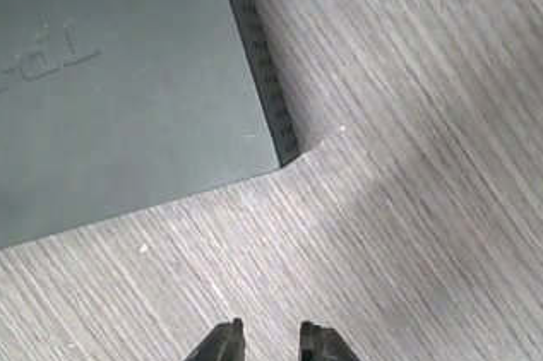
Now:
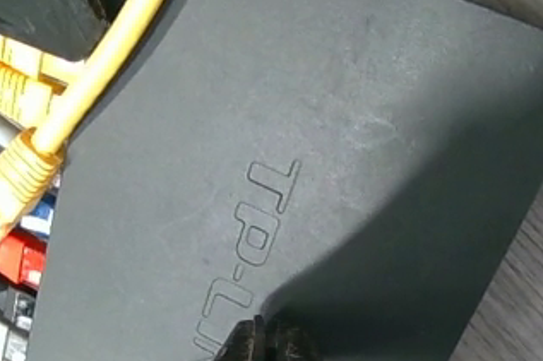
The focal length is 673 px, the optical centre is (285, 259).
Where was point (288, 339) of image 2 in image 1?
on the gripper
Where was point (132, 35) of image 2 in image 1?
moved
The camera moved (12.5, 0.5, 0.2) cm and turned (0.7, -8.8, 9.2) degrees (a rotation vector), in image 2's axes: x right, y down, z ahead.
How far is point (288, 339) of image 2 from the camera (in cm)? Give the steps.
Same point in image 1: it moves with the camera, so can't triangulate
Depth by eye ≈ 12.8 cm
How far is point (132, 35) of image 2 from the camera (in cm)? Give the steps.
Same point in image 1: it moved, so can't triangulate
Depth by eye ≈ 13.7 cm
